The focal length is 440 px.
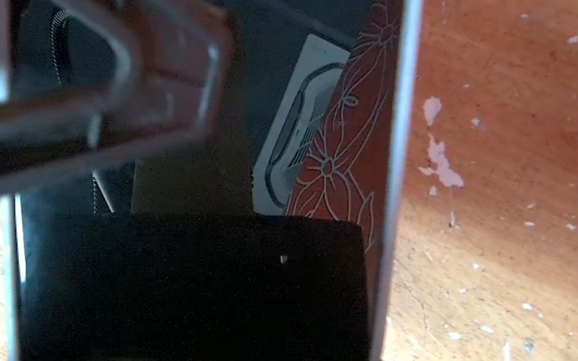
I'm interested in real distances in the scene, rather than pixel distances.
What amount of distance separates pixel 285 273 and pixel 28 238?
0.049 meters

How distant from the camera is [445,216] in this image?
0.185 metres

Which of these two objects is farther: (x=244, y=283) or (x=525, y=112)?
(x=525, y=112)

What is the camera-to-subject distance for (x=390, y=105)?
84mm

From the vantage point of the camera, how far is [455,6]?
174mm

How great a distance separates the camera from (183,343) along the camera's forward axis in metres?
0.086

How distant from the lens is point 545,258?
186mm

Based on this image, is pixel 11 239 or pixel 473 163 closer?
pixel 11 239

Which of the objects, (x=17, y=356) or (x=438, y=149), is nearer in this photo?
(x=17, y=356)

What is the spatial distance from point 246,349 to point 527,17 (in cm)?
15.2

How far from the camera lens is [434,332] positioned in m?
0.192

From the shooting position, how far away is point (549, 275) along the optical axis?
0.187 metres

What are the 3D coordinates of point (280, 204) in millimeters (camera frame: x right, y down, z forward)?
(-2, 4, 86)

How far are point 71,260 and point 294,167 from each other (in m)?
0.046

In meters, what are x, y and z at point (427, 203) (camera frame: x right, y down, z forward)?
(0.050, 0.007, 0.185)

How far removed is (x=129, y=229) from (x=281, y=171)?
31mm

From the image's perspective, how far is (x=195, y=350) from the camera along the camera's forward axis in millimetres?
86

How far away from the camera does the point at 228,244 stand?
85 mm

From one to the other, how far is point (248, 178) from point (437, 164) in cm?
11.7

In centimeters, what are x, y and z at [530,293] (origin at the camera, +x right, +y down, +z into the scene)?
(8.4, 3.7, 18.8)

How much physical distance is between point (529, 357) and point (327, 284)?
13.4cm
